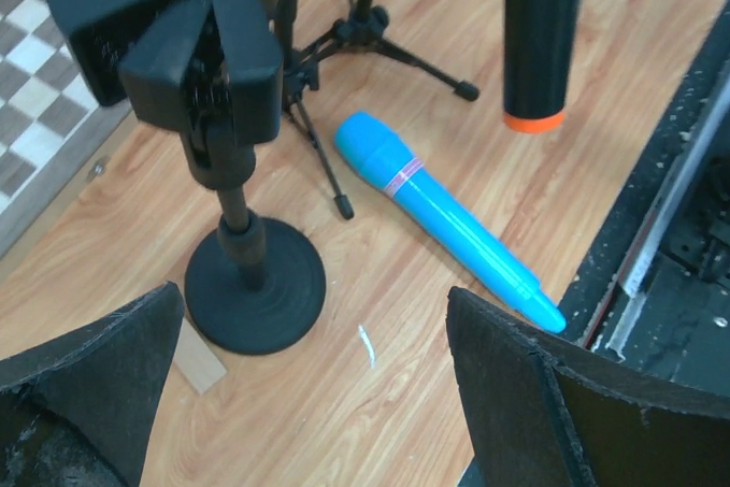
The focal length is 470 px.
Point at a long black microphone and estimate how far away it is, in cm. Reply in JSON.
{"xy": [556, 14], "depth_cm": 21.3}
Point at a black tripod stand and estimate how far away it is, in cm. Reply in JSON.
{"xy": [172, 42], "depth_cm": 10.2}
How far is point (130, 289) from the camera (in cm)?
36.4
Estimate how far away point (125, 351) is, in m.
0.10
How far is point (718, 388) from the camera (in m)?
0.36
